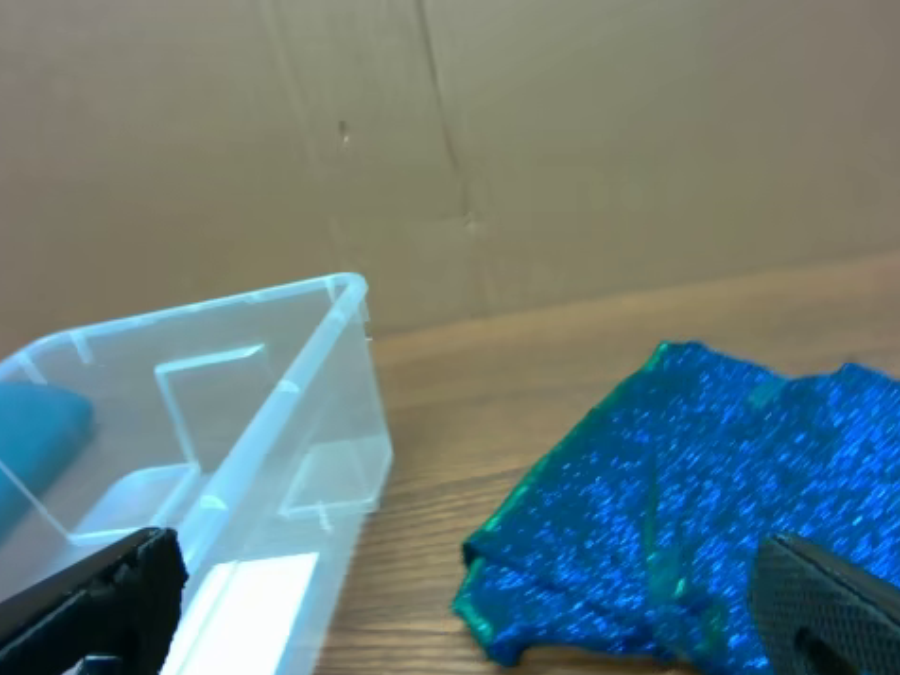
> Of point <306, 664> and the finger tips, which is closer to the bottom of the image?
point <306, 664>
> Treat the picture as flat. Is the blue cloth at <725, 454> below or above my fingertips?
above
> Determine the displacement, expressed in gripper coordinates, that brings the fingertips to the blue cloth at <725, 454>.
0.134 m right; 0.117 m down; 0.194 m forward
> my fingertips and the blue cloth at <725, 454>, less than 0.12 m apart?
no
